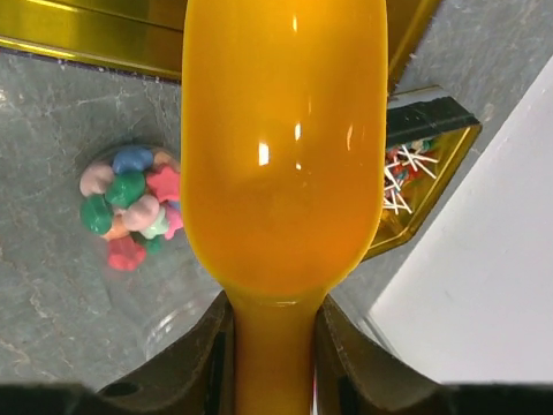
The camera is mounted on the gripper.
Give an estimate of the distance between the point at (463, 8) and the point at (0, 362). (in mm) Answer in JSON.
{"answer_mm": 475}

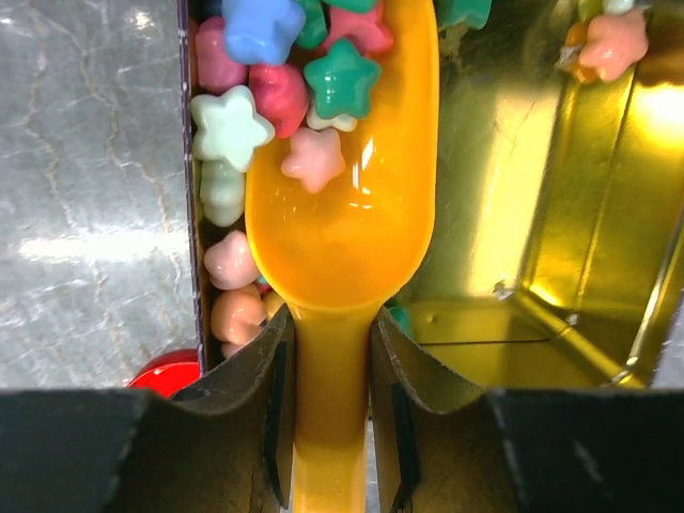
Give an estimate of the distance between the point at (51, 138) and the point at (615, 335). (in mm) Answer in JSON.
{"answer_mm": 243}

